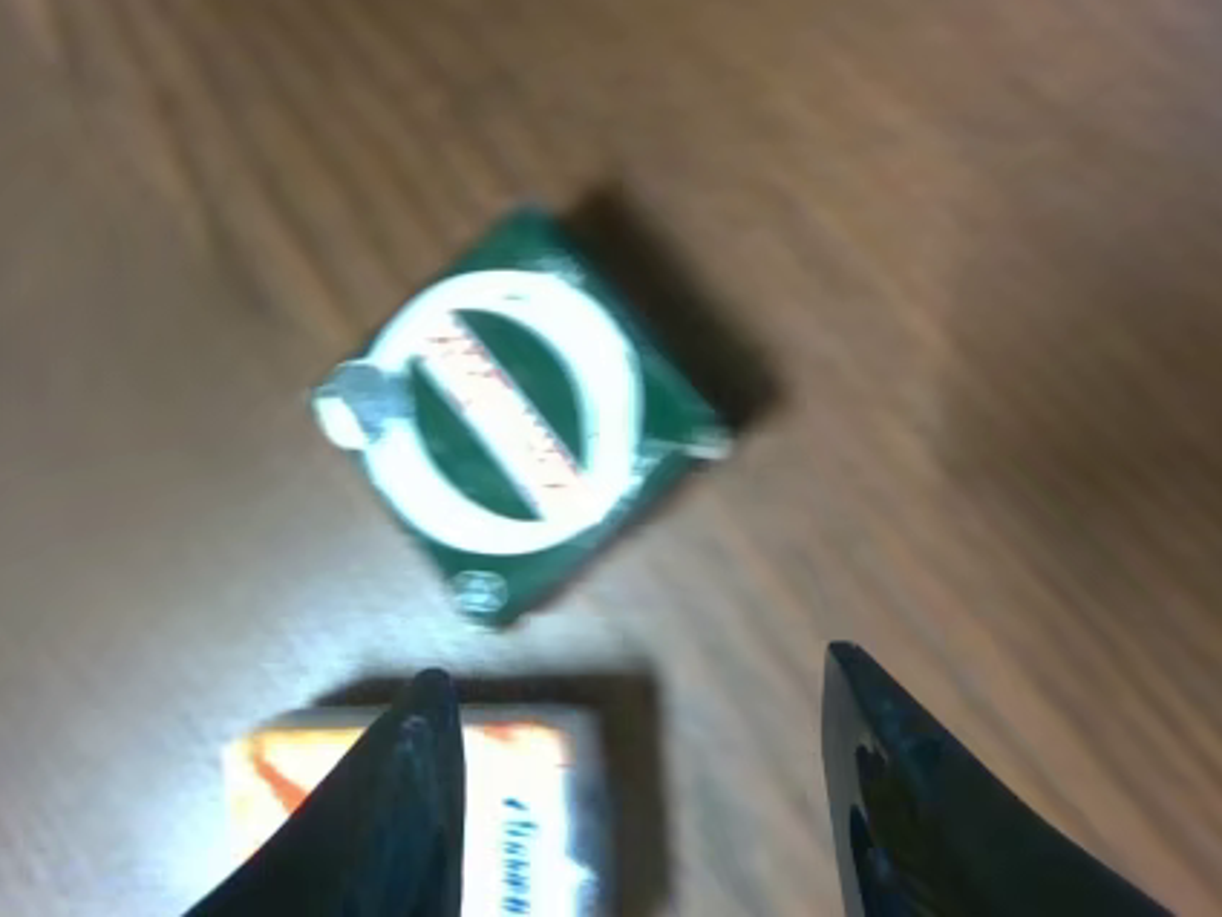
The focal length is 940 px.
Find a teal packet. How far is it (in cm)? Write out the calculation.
Location: (517, 413)
Opposite edges: (394, 512), (635, 320)
Apparent size = sqrt((635 - 394)**2 + (512 - 320)**2) = 308 px
Actual size ~ 6.2 cm
Depth = focal length * actual size / apparent size = 940 * 6.2 / 308 = 18.9 cm
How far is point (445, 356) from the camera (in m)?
0.188
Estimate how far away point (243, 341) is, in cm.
23.0
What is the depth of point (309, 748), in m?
0.187
